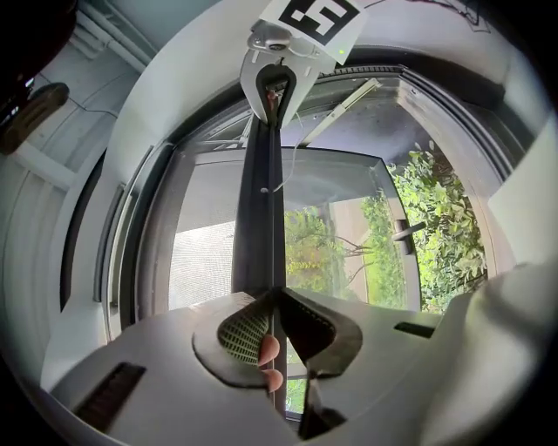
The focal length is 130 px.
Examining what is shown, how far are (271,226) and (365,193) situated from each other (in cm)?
47.4

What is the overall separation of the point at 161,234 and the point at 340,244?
1.741 ft

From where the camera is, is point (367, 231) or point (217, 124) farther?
point (367, 231)

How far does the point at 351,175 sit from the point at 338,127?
192 mm

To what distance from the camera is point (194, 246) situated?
13.70 inches

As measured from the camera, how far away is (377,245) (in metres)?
0.370

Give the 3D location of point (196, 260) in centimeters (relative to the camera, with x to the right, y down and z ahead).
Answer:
(-23.1, 10.4, 33.3)

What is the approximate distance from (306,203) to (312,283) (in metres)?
0.235

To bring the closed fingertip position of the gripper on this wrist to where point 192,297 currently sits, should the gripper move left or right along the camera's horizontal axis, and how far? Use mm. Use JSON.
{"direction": "left", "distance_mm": 241}

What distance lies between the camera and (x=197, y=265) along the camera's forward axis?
328 millimetres

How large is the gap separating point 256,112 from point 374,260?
47.7 centimetres

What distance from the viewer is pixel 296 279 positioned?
337 mm

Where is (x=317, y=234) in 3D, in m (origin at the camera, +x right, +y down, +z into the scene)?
(0.117, 0.033, 0.378)

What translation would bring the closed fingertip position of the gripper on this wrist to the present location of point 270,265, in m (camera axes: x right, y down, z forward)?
(-0.015, -0.016, 0.004)

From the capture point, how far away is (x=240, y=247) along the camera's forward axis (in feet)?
0.386

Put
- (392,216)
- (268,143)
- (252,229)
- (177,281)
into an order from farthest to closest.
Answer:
(392,216) > (177,281) > (268,143) > (252,229)

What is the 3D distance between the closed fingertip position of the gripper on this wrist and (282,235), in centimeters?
4.4

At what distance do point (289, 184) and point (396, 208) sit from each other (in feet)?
1.300

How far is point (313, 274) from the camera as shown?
13.47 inches

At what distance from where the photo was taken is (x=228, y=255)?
1.124ft

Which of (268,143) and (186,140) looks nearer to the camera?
(268,143)

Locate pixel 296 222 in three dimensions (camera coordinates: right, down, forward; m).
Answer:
(0.053, -0.003, 0.386)

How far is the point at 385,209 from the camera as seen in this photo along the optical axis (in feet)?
1.335

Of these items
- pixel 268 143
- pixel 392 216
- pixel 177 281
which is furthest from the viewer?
pixel 392 216

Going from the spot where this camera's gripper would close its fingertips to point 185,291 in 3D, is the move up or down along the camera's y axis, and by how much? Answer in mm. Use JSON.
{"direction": "down", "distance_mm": 135}

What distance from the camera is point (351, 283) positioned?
0.333 m

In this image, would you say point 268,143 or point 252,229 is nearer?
point 252,229
